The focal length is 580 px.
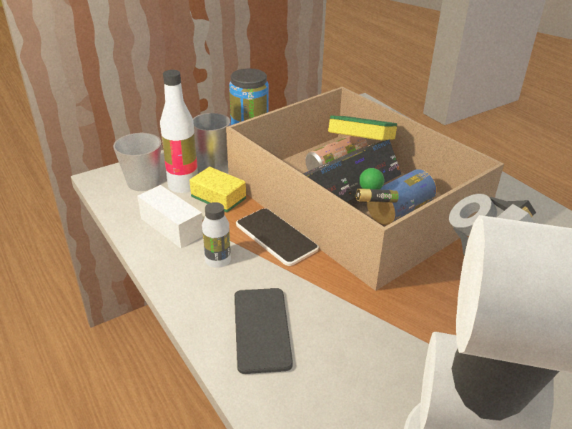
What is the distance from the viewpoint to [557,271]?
0.380 metres

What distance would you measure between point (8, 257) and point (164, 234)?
1144mm

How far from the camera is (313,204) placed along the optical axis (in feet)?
3.132

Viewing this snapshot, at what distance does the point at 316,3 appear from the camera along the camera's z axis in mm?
1522

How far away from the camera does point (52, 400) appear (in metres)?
1.466

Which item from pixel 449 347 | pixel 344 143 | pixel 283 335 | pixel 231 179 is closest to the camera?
pixel 449 347

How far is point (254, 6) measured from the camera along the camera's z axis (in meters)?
1.427

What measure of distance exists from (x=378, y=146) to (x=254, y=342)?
463mm

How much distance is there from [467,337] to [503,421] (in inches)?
8.13

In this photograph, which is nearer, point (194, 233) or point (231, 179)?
point (194, 233)

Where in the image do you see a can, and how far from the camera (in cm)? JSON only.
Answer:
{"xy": [409, 198], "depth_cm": 102.1}

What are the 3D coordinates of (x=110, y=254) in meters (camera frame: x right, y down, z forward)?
(-0.475, 0.109, 1.569)

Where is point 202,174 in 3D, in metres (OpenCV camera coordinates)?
(-0.158, -0.077, 1.100)

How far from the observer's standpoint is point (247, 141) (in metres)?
1.043

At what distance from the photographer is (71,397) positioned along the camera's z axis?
4.837ft

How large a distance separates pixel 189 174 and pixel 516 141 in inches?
76.14

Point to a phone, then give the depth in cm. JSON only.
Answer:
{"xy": [277, 237], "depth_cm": 100.1}

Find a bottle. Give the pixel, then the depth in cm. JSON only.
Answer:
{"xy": [177, 136], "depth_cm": 104.7}

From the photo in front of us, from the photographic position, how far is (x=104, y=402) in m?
1.464

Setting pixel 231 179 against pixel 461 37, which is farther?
pixel 461 37
